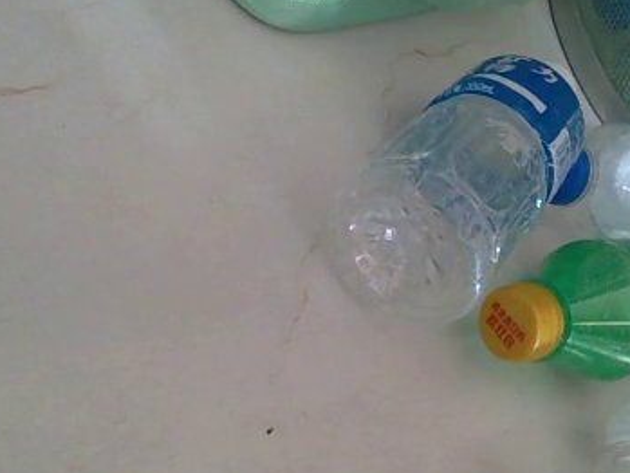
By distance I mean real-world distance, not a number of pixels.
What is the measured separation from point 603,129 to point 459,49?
8.5cm

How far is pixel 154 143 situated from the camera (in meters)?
0.243

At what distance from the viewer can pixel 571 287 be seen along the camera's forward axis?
274 millimetres

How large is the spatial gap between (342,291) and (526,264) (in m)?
0.116

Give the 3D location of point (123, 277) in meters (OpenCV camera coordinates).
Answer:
(-0.057, 0.013, 0.217)

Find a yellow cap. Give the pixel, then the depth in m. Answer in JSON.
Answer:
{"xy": [520, 324], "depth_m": 0.257}

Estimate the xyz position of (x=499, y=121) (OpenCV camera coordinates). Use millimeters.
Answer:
(67, -42, 260)

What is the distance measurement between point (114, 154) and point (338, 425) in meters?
0.115

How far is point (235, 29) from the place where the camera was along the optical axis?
28.6 centimetres

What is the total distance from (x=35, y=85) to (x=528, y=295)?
0.181 meters

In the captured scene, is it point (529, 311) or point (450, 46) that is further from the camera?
point (450, 46)

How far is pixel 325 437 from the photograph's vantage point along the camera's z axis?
23.4 centimetres

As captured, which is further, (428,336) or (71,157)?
(428,336)

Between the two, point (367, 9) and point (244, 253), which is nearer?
point (244, 253)

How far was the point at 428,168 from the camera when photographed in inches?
9.23

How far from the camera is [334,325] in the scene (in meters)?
0.255

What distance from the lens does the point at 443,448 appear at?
261 mm

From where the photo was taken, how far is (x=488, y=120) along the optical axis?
25.9 cm
